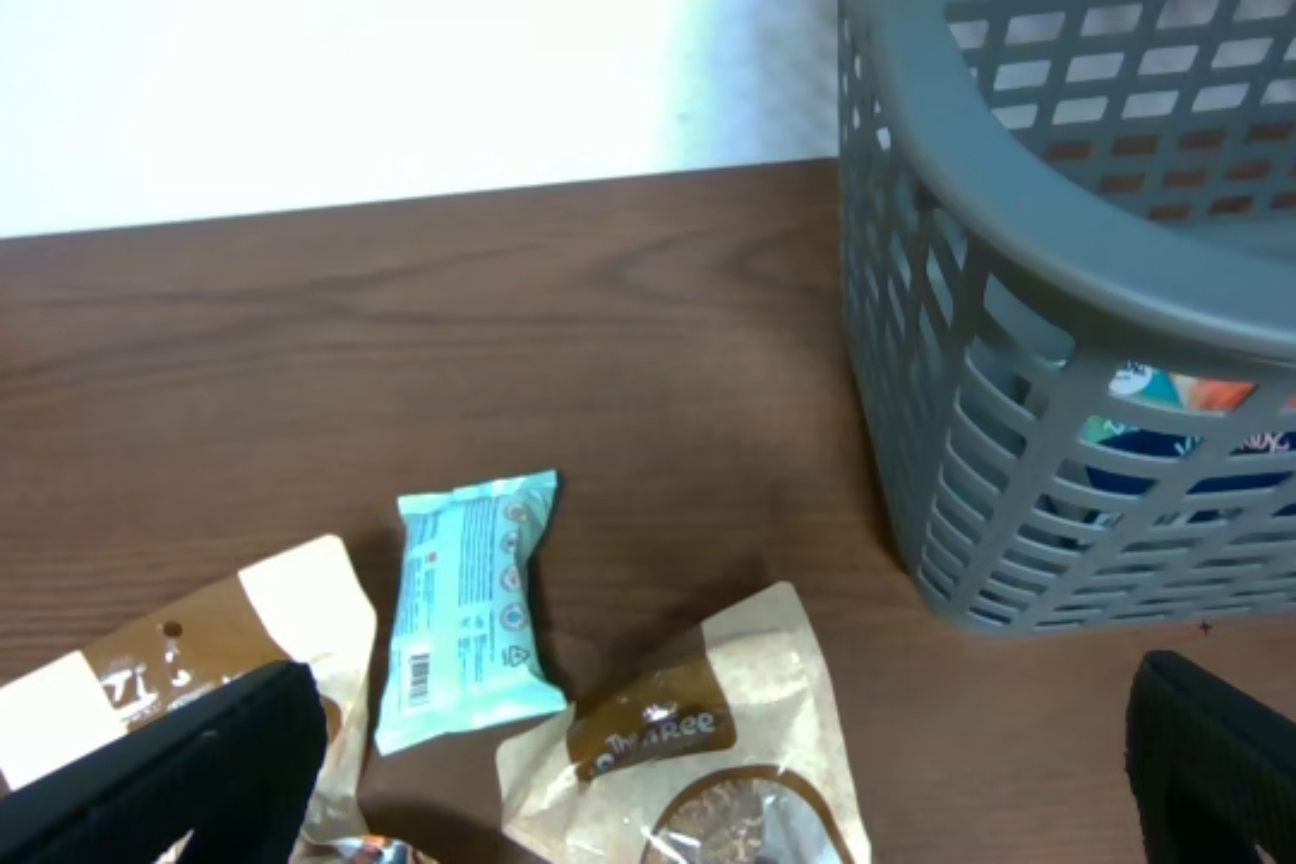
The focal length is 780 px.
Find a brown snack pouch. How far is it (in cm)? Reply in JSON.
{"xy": [687, 769], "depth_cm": 30.5}
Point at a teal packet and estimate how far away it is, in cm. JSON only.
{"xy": [469, 682], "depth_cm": 34.4}
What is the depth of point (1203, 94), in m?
0.393
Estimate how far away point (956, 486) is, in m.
0.260
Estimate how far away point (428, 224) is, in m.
0.564
